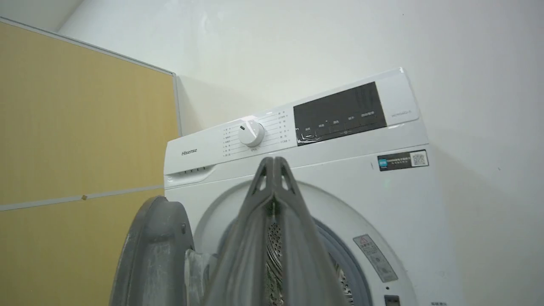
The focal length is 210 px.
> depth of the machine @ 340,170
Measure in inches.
14.0 inches.
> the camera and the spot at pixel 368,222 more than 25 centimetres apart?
Yes.
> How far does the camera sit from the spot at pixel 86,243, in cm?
78.2 centimetres.
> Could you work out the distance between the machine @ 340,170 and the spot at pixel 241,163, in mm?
211 millimetres.
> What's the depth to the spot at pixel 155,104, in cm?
106.6 centimetres.
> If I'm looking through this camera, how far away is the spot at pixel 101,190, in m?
0.842 metres.
